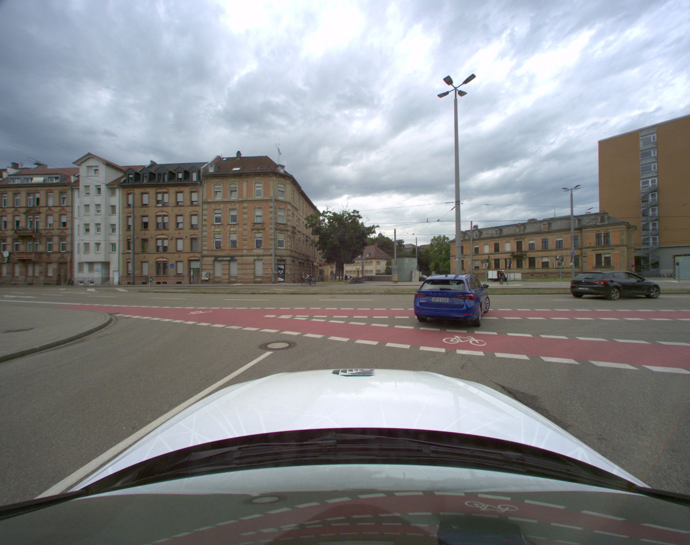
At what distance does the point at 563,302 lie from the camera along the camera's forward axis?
11850mm

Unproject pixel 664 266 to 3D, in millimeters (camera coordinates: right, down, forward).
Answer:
(77689, -1031, 63720)

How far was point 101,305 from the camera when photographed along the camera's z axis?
1360 cm

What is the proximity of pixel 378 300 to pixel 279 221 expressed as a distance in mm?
27747

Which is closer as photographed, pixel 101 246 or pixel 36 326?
pixel 36 326

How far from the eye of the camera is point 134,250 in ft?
122

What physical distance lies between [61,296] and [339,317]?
2357 cm

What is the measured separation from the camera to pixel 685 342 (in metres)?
5.34

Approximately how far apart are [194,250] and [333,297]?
101ft

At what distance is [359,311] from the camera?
400 inches

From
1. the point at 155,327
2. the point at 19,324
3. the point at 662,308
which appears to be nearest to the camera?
the point at 155,327

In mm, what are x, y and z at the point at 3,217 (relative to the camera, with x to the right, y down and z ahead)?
(-52285, -8023, 38981)

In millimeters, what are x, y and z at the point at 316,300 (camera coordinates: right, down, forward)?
(-1835, 1583, 14269)

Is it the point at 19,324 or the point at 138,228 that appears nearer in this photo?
the point at 19,324

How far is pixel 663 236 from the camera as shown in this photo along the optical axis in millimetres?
63612

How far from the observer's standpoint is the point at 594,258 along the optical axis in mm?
52848

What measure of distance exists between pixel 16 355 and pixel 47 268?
50.8 m

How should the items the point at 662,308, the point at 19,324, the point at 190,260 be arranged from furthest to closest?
the point at 190,260 > the point at 662,308 > the point at 19,324

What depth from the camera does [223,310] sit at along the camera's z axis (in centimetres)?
1127

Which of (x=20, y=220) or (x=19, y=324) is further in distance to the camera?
(x=20, y=220)

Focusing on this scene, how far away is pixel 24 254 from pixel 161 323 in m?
50.4

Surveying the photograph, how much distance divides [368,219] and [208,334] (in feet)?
113

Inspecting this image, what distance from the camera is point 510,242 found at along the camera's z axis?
65.3m
